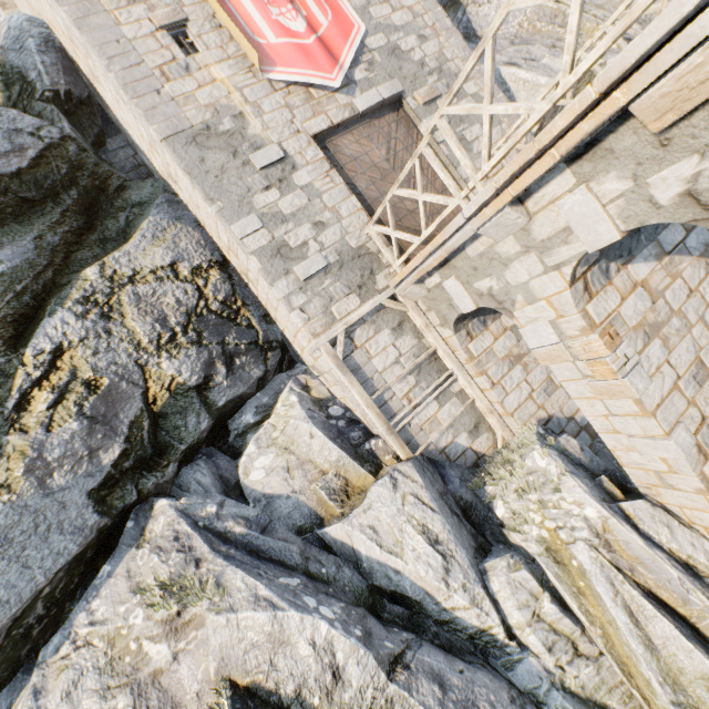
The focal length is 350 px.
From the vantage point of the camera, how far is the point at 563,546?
243 inches

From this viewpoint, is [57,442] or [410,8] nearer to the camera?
[57,442]

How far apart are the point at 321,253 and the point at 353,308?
4.76ft

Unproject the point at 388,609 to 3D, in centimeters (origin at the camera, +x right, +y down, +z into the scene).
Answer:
(57, 429, 596)

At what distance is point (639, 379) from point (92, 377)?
9336 millimetres

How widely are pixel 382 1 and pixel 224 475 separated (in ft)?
42.8

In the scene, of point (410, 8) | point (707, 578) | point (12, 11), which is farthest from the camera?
point (12, 11)

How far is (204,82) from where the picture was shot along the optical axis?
795 centimetres

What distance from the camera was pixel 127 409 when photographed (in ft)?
22.6

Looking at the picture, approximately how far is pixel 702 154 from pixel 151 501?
9228 millimetres

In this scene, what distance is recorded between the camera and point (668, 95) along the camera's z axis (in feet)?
9.72

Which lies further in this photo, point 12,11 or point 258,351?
point 12,11

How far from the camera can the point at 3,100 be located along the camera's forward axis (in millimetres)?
8578

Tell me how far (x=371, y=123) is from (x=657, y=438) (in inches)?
362

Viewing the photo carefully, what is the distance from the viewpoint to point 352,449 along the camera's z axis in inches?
309

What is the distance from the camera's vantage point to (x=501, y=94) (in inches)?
405

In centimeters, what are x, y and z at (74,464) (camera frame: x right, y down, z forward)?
(-488, 192, 618)

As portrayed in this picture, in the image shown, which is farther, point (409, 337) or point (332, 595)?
point (409, 337)

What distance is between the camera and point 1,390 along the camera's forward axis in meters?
6.33

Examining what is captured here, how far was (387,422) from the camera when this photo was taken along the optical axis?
24.8ft

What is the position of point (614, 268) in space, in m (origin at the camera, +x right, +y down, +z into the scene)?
(3.98, -1.32, 5.43)

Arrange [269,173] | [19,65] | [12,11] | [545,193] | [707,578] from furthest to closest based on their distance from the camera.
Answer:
[12,11], [19,65], [269,173], [707,578], [545,193]

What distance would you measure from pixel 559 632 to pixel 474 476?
9.56 feet
